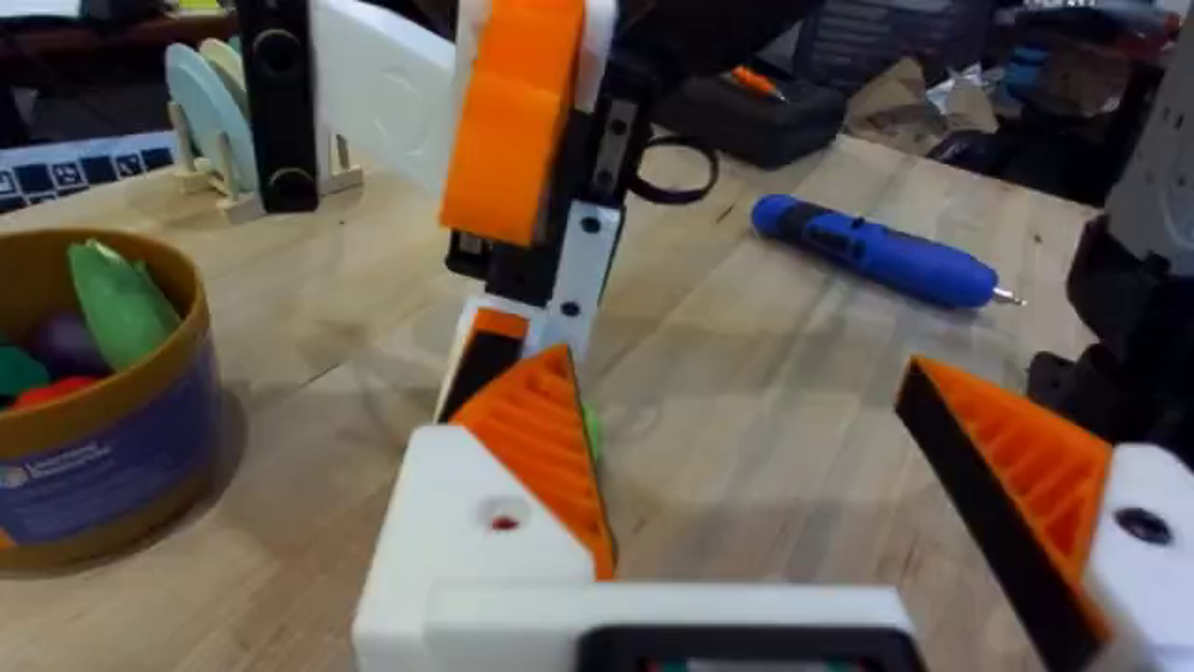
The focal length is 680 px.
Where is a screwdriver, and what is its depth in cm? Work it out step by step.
Position in the image: (926, 269)
Edge pixels: (752, 211), (1023, 302)
Size in pixels = √((1023 − 752)² + (302 − 211)²) = 286 px
Real size ≈ 24.4 cm
Distance = focal length × real size / size in pixels = 680 × 24.4 / 286 = 58.0 cm
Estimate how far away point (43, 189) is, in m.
1.286
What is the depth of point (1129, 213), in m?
0.303
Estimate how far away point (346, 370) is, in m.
0.419
